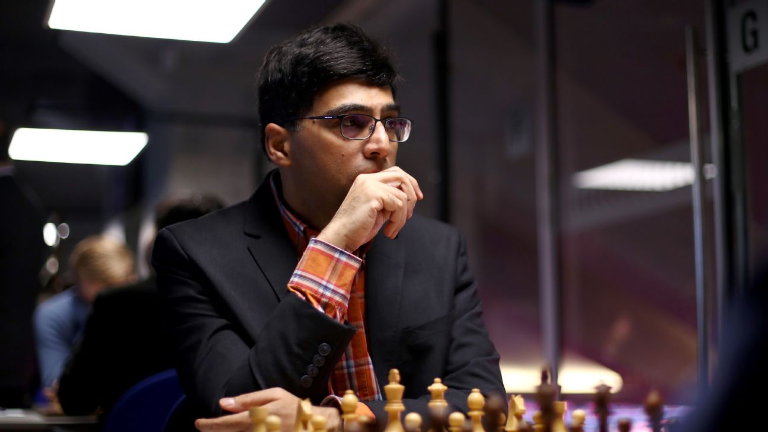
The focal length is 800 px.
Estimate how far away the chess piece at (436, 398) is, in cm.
110.1
